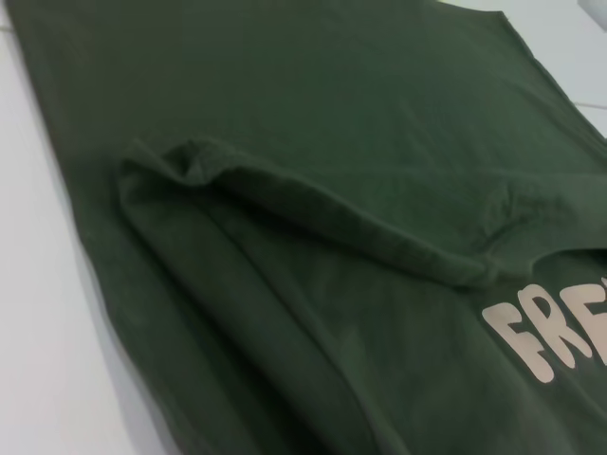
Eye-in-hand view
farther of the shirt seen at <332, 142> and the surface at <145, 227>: The shirt seen at <332, 142>
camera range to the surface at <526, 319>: 31.8cm
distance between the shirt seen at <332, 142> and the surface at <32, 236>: 17.8cm
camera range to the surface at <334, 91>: 37.4cm
